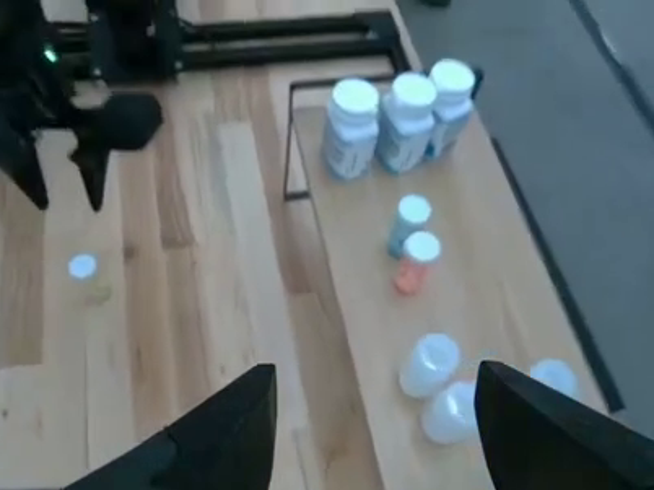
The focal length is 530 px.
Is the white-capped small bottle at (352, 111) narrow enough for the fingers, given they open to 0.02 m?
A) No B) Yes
A) No
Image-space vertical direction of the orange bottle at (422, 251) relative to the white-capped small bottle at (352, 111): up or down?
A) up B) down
B) down
